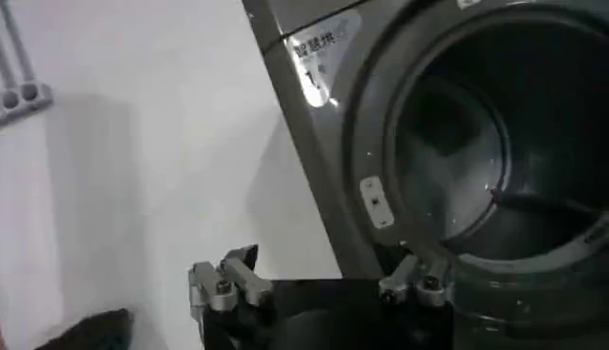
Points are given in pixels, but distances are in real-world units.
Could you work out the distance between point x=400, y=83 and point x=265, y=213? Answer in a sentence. It comes to 87 centimeters.
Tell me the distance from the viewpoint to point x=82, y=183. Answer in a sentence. It's roughly 130 centimeters from the lens.
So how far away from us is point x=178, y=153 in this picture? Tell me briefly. Estimated at 127 centimeters.
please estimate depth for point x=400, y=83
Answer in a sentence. I'd say 50 centimeters.
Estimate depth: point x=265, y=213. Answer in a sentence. Point x=265, y=213 sits about 126 centimeters away.
